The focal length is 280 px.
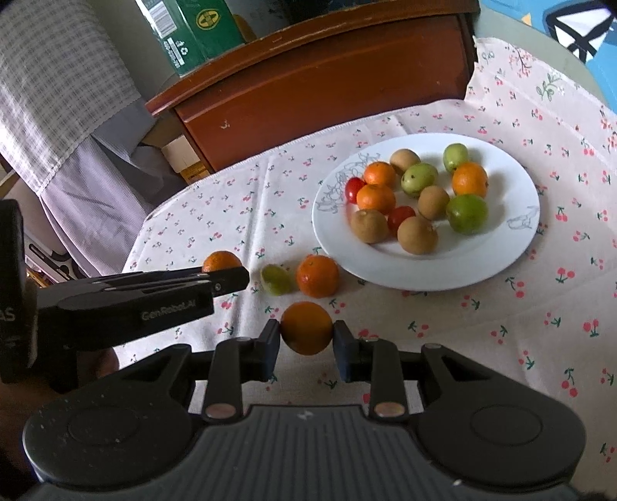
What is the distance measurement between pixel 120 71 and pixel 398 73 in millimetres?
634

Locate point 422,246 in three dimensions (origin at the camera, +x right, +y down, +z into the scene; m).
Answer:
(0.083, -0.009, 0.190)

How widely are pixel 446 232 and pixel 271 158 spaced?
28.1cm

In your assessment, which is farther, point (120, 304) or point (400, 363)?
point (120, 304)

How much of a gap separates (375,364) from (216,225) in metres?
0.31

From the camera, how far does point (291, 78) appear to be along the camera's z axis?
0.33 m

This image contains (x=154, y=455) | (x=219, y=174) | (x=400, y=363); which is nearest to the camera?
(x=154, y=455)

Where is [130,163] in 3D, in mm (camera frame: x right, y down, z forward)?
(-369, -203, 505)

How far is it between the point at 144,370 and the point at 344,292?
0.16 meters

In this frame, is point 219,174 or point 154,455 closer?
point 154,455

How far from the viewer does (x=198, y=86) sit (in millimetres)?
322

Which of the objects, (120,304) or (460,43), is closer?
(120,304)

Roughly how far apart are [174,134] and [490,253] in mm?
708

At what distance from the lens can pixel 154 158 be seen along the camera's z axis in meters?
0.55

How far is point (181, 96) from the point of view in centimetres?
33.3

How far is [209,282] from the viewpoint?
14.8cm

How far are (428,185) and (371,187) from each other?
51 millimetres

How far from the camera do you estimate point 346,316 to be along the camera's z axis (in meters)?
0.20

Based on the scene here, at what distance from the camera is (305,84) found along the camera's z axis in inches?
13.38

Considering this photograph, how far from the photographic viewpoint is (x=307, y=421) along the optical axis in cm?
5.3

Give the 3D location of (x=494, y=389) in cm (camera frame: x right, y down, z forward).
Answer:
(4.8, 3.3, 5.6)

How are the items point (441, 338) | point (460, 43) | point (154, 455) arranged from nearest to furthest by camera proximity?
point (154, 455) → point (441, 338) → point (460, 43)

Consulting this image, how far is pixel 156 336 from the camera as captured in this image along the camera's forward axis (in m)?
0.26
